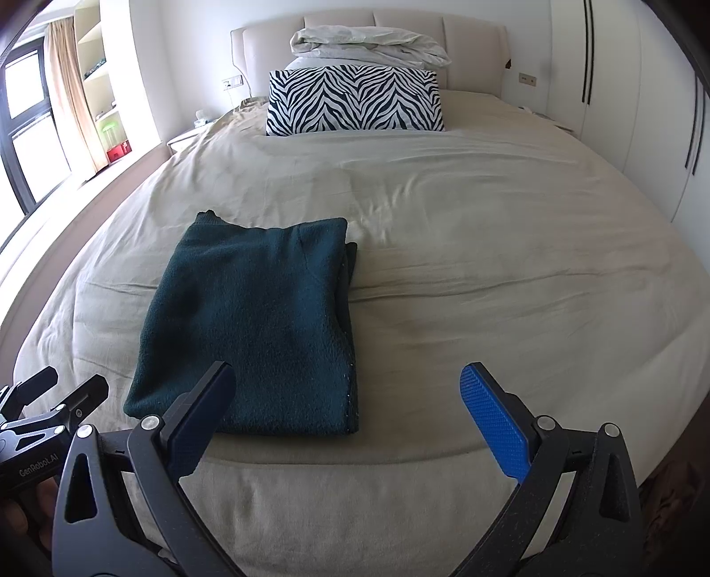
farther from camera (pixel 359,254 vs pixel 506,435): Pixel 359,254
distance camera to pixel 318,129: 78.4 cm
straight-line distance pixel 359,254 to pixel 318,129: 65.7 cm
pixel 472,65 camera depth: 121.9 cm
pixel 541,111 z distance from camera: 143.6 cm
depth at pixel 293,483: 16.5 cm
